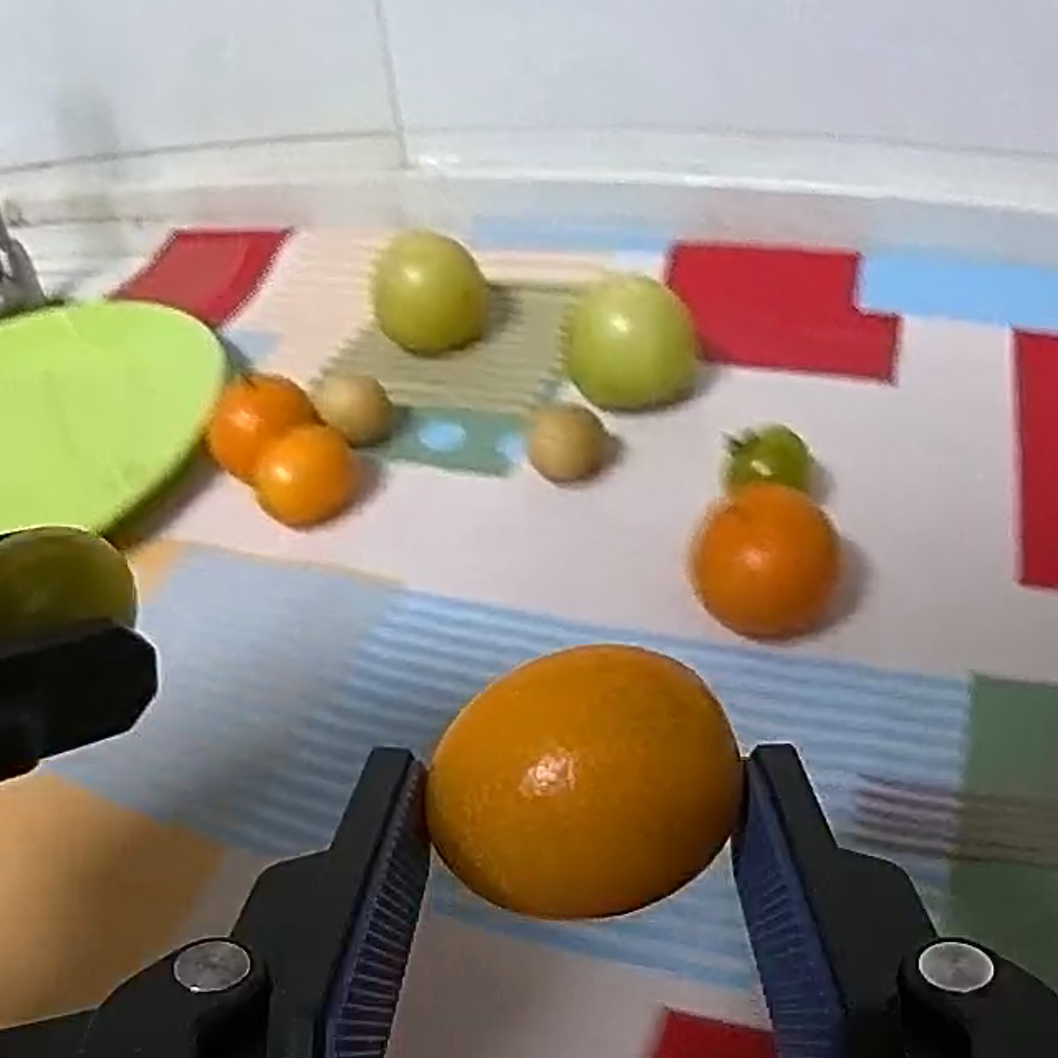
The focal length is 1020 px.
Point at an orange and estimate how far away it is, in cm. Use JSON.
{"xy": [586, 782], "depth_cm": 10.4}
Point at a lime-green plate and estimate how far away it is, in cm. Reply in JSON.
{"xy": [63, 416], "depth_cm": 40.5}
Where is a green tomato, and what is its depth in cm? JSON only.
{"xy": [772, 454], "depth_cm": 30.5}
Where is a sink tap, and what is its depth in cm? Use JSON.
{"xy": [17, 288], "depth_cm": 50.6}
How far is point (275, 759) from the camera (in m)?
0.256
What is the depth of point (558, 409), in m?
0.335
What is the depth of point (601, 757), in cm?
10.4
